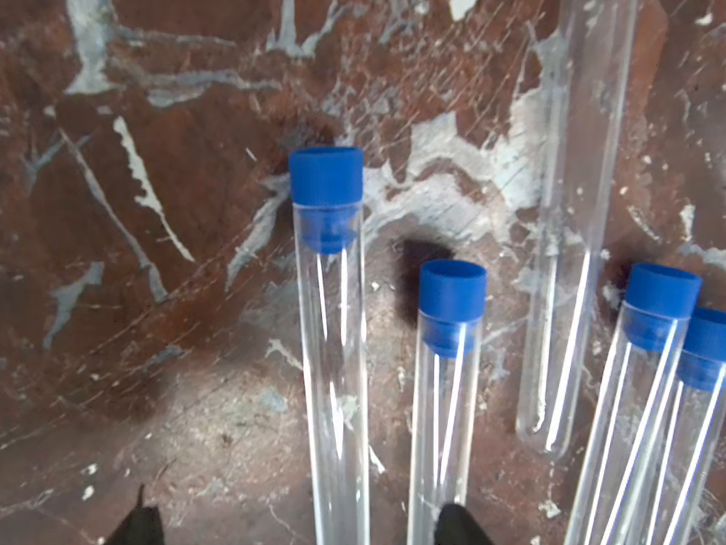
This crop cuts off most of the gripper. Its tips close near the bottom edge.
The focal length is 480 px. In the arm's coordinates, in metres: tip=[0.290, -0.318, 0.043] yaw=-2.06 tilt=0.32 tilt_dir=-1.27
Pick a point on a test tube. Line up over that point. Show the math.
Test tube: at (453, 281)
Where the gripper would land: (270, 438)
Offset right in the image ≈ 0.041 m
Offset up in the image ≈ 0.041 m
Image right, in the arm's axes = (cos(yaw), sin(yaw)) = (cos(-2.06), sin(-2.06)) = (-0.470, -0.883)
Image up, in the arm's axes = (-sin(yaw), cos(yaw)) = (0.883, -0.470)
Move = offset right · image right + offset up · image up = 0.041 · (-0.470, -0.883) + 0.041 · (0.883, -0.470) = (0.017, -0.055) m
Goal = tip + move = (0.290, -0.318) + (0.017, -0.055) = (0.307, -0.373) m
Length of the move = √(0.017² + (-0.055)²) = 0.058 m
Lined up before moving (within 0.02 m)? 0.058 ≥ 0.02, so no
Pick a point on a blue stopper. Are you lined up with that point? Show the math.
Blue stopper: at (662, 290)
Where the gripper would land: (270, 438)
Offset right in the image ≈ 0.102 m
Offset up in the image ≈ 0.034 m
Image right, in the arm's axes = (cos(yaw), sin(yaw)) = (cos(-2.06), sin(-2.06)) = (-0.470, -0.883)
Image up, in the arm's axes = (-sin(yaw), cos(yaw)) = (0.883, -0.470)
Move = offset right · image right + offset up · image up = 0.102 · (-0.470, -0.883) + 0.034 · (0.883, -0.470) = (-0.018, -0.106) m
Goal = tip + move = (0.290, -0.318) + (-0.018, -0.106) = (0.272, -0.424) m
Length of the move = √((-0.018)² + (-0.106)²) = 0.108 m
Lined up (within 0.02 m)? 0.108 ≥ 0.02, so no
